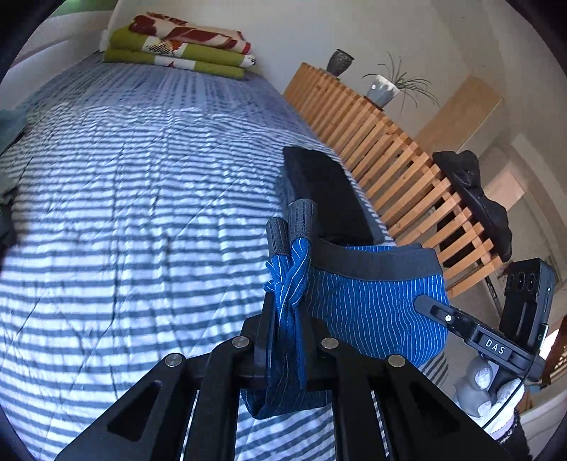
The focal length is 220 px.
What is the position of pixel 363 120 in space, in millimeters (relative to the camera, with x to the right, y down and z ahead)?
(303, -473, 716)

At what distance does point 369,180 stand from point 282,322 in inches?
29.12

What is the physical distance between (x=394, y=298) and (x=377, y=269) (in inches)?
1.27

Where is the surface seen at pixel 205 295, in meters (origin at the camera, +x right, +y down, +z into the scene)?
(-0.107, 0.072, 0.275)

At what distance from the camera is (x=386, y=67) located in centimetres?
143.8

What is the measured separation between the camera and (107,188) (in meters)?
0.273

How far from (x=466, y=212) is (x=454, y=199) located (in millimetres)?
52

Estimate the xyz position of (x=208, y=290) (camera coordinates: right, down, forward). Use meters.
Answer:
(-0.105, 0.066, 0.281)

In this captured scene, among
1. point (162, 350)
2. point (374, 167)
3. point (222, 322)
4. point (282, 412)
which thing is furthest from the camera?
point (374, 167)

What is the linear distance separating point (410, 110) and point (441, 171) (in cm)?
239.3

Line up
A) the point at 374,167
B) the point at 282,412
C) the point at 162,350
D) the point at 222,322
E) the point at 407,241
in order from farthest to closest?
1. the point at 374,167
2. the point at 407,241
3. the point at 222,322
4. the point at 162,350
5. the point at 282,412

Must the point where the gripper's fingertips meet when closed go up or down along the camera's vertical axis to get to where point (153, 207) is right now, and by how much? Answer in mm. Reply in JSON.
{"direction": "up", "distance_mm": 91}

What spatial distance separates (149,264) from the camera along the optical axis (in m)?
0.255

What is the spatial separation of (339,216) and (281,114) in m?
0.701

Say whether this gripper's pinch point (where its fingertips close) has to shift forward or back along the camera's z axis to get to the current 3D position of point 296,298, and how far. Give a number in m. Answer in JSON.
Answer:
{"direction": "back", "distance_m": 0.021}

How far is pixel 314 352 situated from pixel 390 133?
0.775 meters

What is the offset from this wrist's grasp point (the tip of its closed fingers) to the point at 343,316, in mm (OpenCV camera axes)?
(45, 23, 29)

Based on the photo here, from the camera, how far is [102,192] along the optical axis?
10.41 inches

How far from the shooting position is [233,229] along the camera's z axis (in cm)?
35.8

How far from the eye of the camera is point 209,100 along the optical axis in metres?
0.649

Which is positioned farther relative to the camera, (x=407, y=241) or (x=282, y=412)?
(x=407, y=241)

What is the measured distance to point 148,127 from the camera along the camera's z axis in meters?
0.397

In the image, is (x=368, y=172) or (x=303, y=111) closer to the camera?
(x=368, y=172)

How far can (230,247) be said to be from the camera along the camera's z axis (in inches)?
13.29

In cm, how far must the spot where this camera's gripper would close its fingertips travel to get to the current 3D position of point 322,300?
4.1

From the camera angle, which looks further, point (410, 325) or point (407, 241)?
point (407, 241)

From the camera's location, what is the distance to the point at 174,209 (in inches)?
12.66
